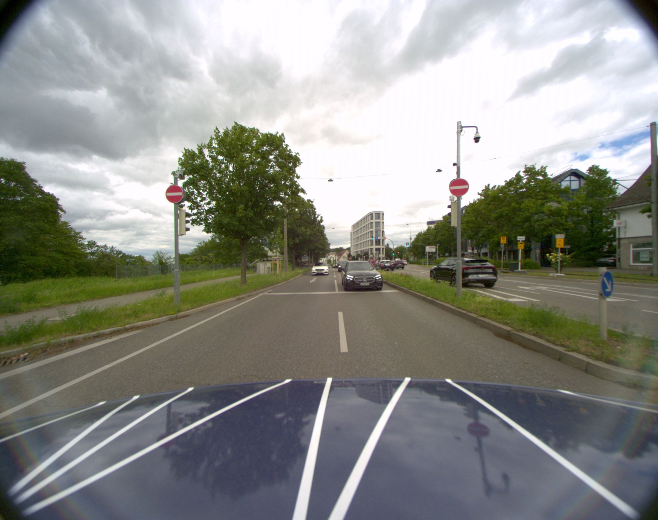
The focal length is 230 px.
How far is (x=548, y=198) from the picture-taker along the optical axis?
30.8 metres

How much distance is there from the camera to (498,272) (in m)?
9.60

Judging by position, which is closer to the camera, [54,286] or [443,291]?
[443,291]

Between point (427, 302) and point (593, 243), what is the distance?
3709 cm

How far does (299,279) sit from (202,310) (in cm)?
1337

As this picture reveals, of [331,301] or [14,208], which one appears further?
[14,208]

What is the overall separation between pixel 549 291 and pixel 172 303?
52.4 ft

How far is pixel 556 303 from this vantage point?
807 cm

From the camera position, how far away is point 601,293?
3.49m

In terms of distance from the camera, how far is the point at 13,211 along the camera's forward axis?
22.3 m

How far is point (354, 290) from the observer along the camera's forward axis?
12616 mm

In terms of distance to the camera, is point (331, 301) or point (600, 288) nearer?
point (600, 288)

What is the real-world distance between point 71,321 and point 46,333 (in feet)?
2.48

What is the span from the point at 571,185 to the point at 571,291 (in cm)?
3696

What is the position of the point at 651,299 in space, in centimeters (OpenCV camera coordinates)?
(1186, 138, 854)

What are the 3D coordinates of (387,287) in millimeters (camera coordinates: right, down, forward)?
(3323, 1446, 13393)

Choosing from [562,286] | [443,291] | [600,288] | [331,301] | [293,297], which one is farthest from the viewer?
[562,286]

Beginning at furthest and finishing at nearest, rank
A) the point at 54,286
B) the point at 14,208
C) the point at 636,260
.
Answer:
the point at 14,208 > the point at 636,260 > the point at 54,286

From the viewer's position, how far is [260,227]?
12.7 meters

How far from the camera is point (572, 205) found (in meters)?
27.5

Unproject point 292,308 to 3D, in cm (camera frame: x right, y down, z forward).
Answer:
(-135, 163, 813)

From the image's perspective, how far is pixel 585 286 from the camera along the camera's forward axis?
12.8 m

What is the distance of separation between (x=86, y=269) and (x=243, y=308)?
51.0 meters
